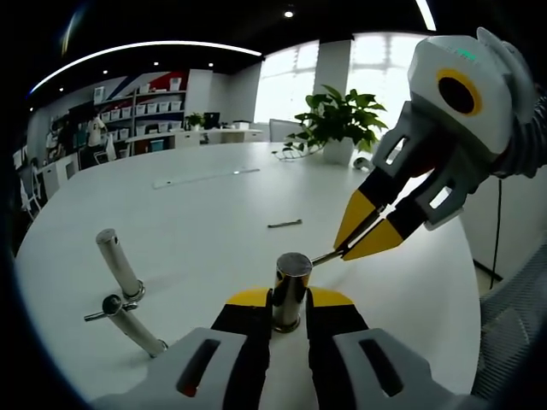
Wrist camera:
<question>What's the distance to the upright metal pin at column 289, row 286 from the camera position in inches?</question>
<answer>About 3.8in.</answer>
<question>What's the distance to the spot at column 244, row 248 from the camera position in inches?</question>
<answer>About 7.8in.</answer>
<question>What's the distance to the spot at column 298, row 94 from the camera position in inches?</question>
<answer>About 121.7in.</answer>
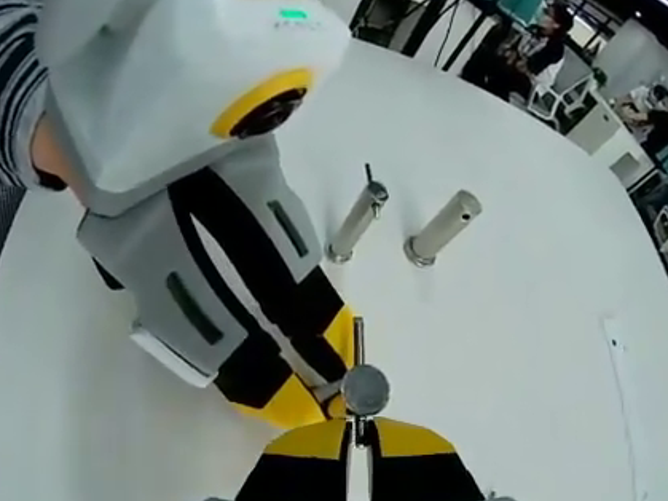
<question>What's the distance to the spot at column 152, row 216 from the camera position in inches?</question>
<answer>About 3.6in.</answer>
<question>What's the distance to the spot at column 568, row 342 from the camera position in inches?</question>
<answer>About 10.3in.</answer>
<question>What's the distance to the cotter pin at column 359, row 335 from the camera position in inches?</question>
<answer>About 5.7in.</answer>
